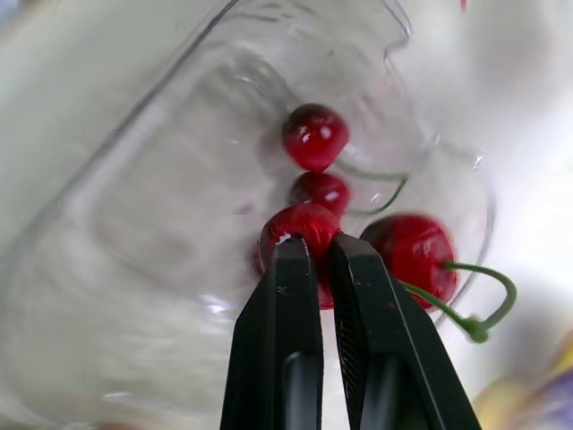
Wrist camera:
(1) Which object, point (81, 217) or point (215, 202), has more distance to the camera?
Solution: point (215, 202)
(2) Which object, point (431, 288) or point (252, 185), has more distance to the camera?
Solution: point (252, 185)
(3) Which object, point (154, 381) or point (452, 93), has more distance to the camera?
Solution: point (452, 93)
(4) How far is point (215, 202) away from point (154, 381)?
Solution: 3.8 inches
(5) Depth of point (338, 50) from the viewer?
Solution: 6.9 inches
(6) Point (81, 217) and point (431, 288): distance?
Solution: 5.4 inches
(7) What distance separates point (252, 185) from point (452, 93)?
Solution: 5.4 inches
